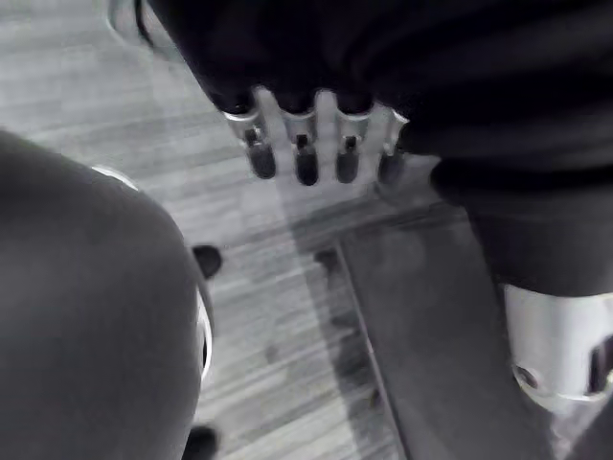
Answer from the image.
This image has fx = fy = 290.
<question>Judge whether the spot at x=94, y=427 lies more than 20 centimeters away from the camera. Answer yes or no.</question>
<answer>no</answer>
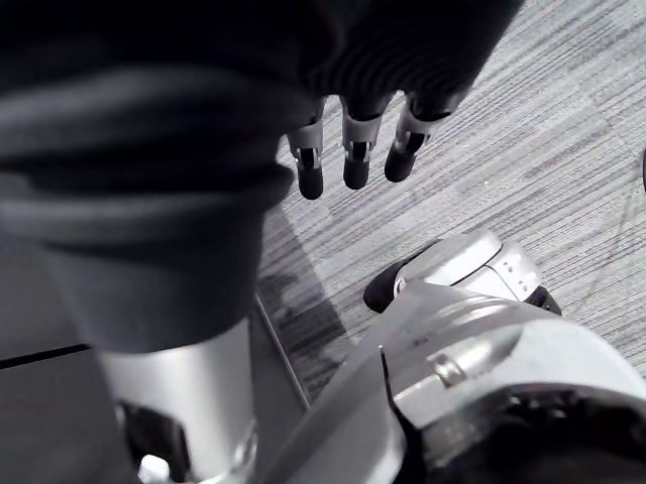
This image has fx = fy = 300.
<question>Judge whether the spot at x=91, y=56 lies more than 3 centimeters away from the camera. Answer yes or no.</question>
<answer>yes</answer>
